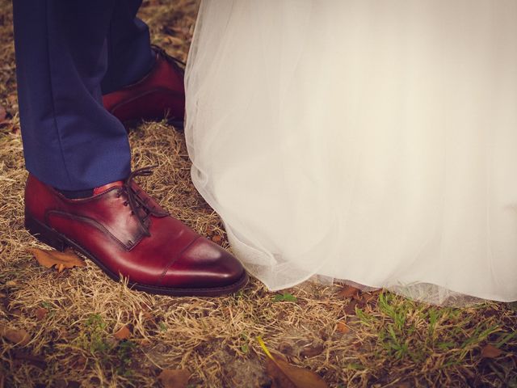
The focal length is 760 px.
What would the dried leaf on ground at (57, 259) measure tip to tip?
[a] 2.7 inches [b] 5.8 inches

a

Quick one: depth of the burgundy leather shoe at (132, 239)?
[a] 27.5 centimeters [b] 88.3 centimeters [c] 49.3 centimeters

b

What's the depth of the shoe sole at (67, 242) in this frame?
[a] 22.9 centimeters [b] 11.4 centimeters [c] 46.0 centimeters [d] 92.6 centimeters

d

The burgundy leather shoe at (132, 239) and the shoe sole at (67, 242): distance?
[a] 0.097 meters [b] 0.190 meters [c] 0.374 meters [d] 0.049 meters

a

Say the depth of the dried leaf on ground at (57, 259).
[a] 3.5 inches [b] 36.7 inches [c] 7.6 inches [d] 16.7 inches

b

